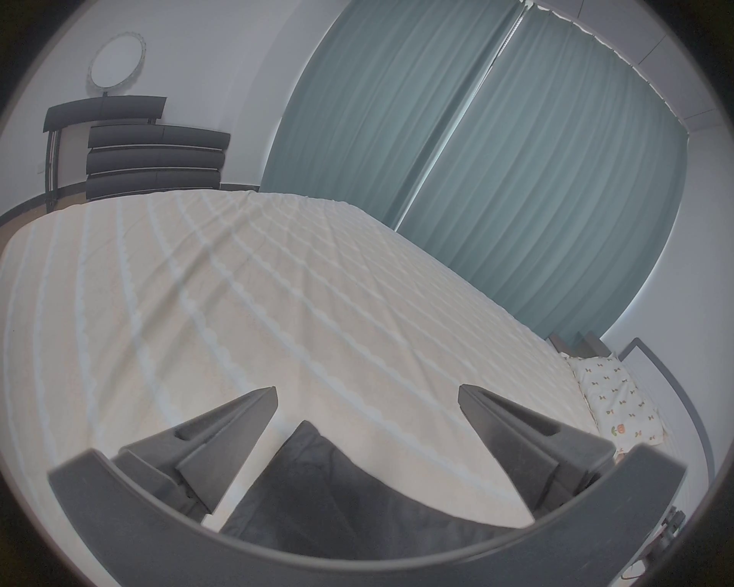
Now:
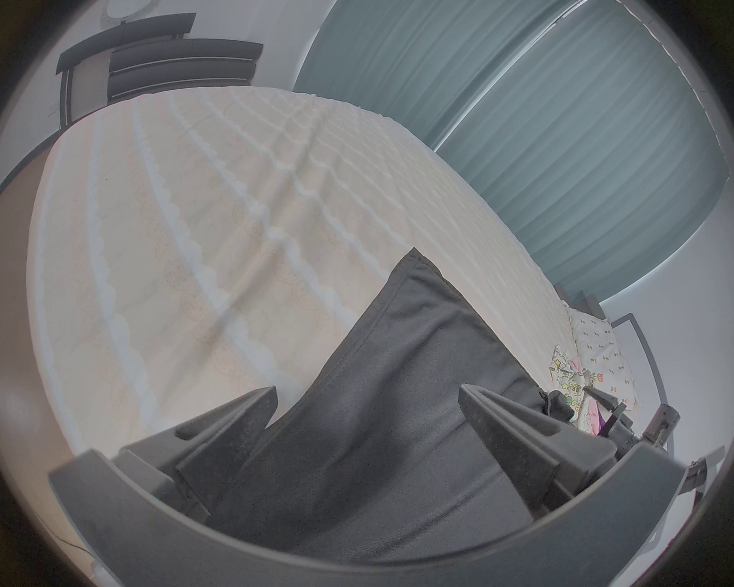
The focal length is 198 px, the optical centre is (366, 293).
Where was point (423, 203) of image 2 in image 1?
[348, 319]
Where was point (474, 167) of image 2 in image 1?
[441, 233]
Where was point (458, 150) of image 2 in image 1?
[421, 220]
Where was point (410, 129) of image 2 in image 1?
[372, 206]
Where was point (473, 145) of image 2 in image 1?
[435, 211]
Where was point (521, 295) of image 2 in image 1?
[508, 396]
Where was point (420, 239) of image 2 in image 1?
[318, 399]
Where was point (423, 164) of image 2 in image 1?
[371, 249]
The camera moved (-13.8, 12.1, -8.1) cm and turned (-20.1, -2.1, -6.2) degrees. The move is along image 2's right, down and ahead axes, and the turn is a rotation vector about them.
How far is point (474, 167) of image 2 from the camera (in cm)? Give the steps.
Same point in image 1: (441, 233)
Lens distortion: too large to triangulate
Estimated depth ≈ 112.9 cm
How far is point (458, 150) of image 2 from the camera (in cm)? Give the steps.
Same point in image 1: (421, 220)
Lens distortion: too large to triangulate
Estimated depth ≈ 112.1 cm
